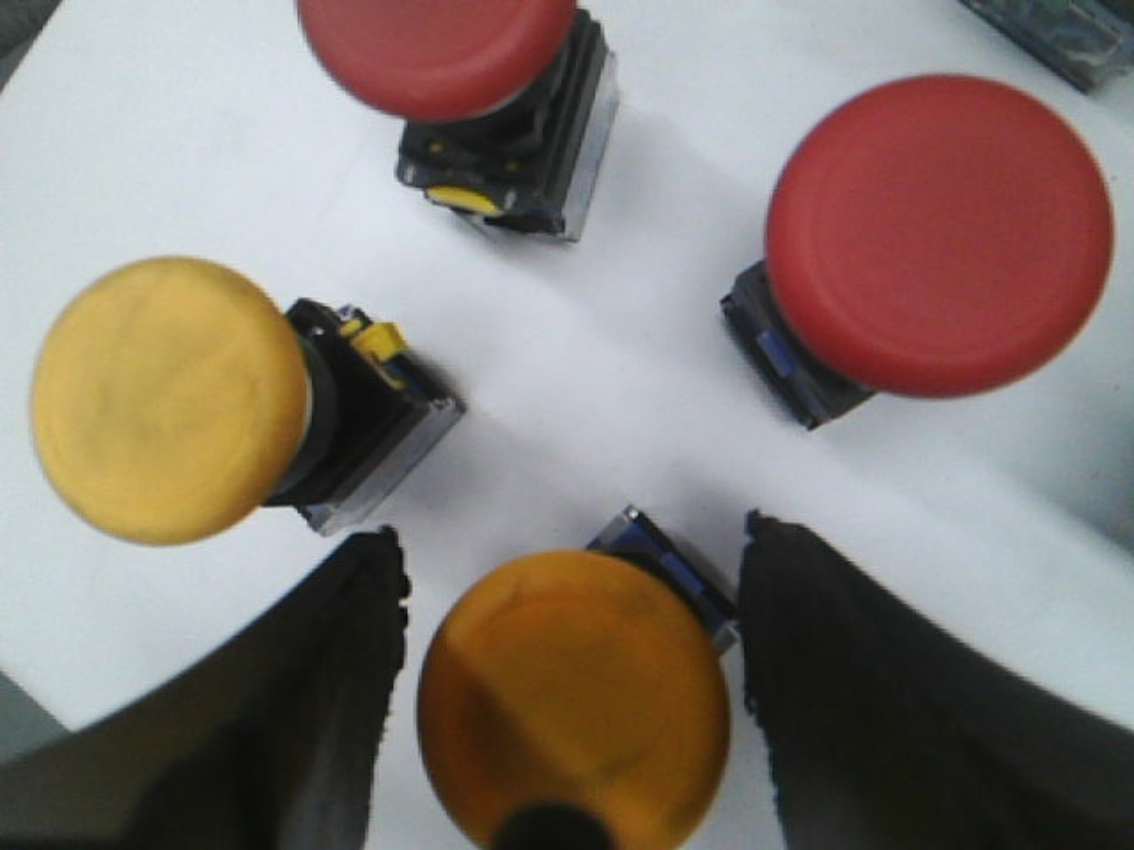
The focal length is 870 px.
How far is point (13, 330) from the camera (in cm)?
20.0
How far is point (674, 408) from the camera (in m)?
0.18
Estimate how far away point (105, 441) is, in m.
0.11
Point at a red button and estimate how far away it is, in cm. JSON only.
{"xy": [943, 231], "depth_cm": 10.0}
